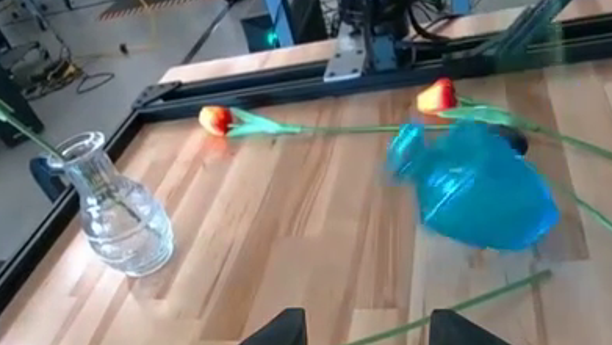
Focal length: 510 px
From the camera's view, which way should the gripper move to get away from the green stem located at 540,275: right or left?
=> left
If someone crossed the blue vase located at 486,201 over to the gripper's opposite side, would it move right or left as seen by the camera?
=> left
